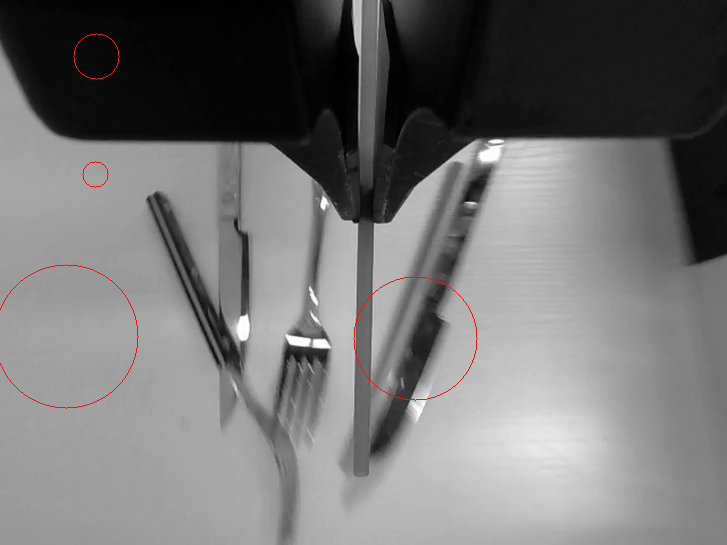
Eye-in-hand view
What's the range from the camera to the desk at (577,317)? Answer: 253 mm
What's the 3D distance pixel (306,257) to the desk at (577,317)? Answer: 160 mm
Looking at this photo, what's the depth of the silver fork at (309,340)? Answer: 254 mm
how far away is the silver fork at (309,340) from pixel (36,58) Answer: 231 mm
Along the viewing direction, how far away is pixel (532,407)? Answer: 245 mm
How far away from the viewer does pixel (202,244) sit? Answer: 270 mm
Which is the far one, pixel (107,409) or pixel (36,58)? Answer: Pixel (107,409)
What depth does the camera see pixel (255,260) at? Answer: 266 mm
